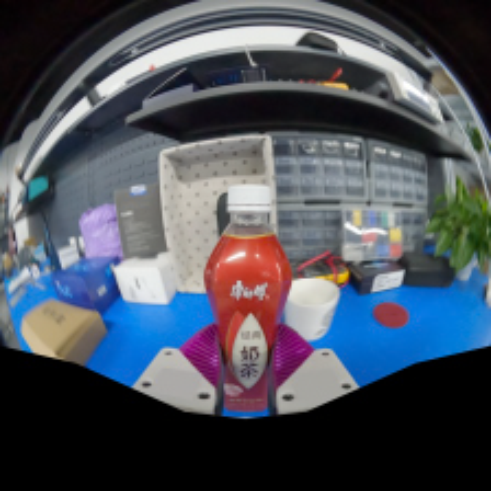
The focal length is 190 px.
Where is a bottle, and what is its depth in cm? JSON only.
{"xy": [248, 275], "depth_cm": 9.1}
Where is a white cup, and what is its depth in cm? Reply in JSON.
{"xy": [303, 314], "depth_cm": 24.9}
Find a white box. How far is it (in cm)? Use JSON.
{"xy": [150, 279], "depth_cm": 40.1}
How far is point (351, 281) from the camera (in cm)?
42.8
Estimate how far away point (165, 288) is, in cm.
41.5
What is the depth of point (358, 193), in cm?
44.3
